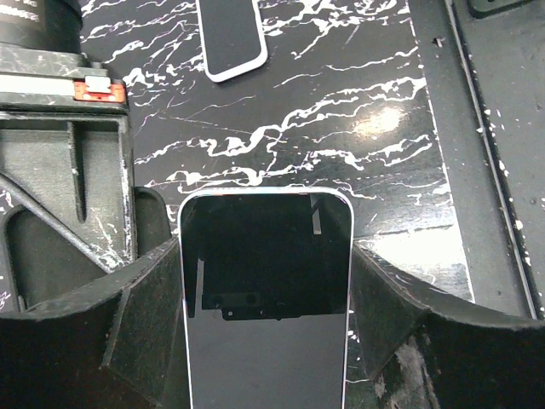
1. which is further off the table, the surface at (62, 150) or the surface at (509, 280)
the surface at (62, 150)
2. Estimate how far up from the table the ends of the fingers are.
around 16.7 cm
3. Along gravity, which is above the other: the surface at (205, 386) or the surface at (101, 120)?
the surface at (101, 120)
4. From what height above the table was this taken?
around 30.7 cm
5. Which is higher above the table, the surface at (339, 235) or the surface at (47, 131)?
the surface at (47, 131)
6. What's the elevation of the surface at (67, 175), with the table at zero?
around 20.0 cm
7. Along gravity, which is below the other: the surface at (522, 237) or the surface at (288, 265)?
the surface at (522, 237)
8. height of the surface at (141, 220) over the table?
around 17.3 cm
